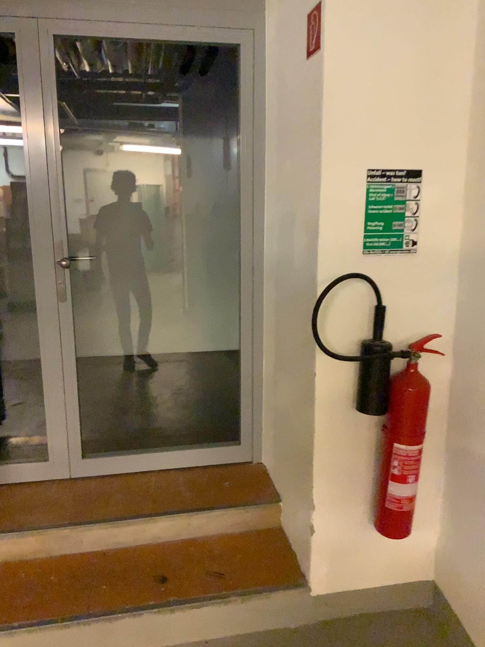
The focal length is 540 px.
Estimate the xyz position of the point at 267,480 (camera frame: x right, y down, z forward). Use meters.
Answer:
(0.12, 0.78, 2.56)

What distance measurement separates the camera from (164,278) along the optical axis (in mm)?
4703

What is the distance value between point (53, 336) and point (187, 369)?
2078mm

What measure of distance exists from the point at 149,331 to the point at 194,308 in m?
0.45

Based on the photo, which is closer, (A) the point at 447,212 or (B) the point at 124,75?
(A) the point at 447,212

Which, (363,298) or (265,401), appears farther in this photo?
(265,401)

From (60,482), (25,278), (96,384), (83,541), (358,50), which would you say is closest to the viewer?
(358,50)

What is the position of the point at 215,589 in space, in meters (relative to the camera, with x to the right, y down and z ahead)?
(-0.10, 1.03, 2.04)

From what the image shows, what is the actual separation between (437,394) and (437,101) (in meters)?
1.03

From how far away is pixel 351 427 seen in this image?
77.3 inches

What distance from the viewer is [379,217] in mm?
1833

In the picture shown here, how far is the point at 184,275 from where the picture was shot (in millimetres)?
4727

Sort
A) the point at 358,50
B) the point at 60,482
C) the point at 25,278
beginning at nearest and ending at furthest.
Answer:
the point at 358,50 < the point at 60,482 < the point at 25,278

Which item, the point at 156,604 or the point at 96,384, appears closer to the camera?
the point at 156,604

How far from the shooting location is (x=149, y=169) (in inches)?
177

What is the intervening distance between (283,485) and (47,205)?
5.20 feet

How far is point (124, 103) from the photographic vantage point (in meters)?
4.37

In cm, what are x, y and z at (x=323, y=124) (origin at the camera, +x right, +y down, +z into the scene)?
(26, -62, 174)

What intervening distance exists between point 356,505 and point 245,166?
156 cm

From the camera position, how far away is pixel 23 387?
15.1 ft

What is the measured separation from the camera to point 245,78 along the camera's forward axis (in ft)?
8.12

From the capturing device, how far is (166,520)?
7.63 ft

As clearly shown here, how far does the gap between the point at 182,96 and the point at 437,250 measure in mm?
3194
